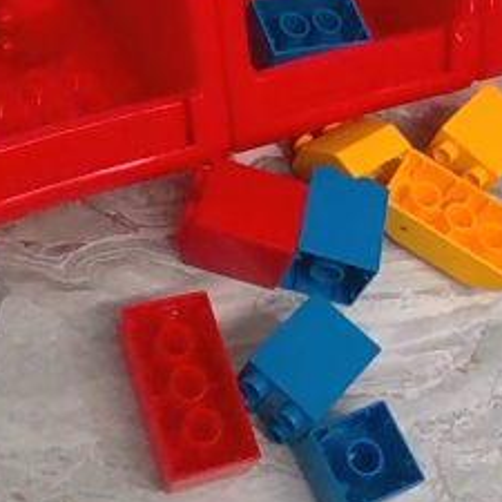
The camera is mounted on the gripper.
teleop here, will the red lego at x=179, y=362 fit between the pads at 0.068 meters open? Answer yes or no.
Yes.
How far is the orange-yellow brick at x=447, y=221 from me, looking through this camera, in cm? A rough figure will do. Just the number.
35
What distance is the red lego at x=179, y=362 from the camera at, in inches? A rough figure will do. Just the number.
12
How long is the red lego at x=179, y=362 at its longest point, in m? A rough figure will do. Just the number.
0.07
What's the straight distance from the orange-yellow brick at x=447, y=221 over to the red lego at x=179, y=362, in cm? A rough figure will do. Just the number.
13
